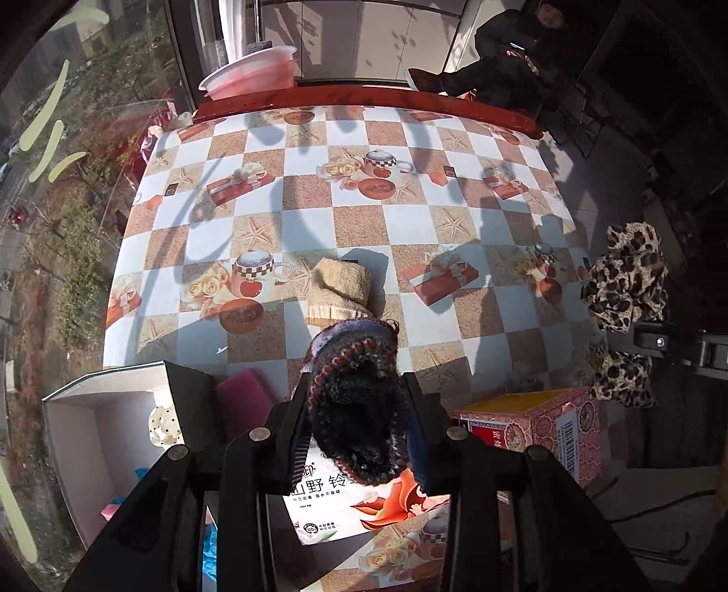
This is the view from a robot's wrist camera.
I want to know how far the printed box at x=537, y=423 is from the camera. Report lengths in centimetres. A rough figure will do.
Approx. 14 centimetres
Which is further into the scene, the point at x=411, y=421 or the counter at x=318, y=213?
The counter at x=318, y=213
Let me check the distance from the printed box at x=537, y=423 to the point at x=533, y=451. Report lengths in centimetres. A rough figure will do.
Approx. 10 centimetres
what depth is the point at x=422, y=433 at
Report lengths in centimetres. A rough figure will do.
Approx. 8 centimetres
